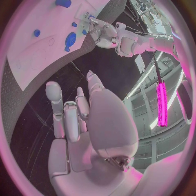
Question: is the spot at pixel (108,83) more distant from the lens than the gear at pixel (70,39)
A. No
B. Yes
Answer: B

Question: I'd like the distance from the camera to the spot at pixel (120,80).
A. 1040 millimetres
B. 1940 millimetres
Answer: A

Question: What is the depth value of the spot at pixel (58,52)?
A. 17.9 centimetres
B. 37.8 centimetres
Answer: A

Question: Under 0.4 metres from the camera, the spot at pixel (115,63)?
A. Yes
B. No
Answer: B

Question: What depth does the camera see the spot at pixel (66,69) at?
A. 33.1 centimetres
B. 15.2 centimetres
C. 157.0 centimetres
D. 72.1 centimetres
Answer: D

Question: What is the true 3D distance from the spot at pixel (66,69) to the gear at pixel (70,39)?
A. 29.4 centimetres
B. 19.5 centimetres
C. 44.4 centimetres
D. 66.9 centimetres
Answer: D

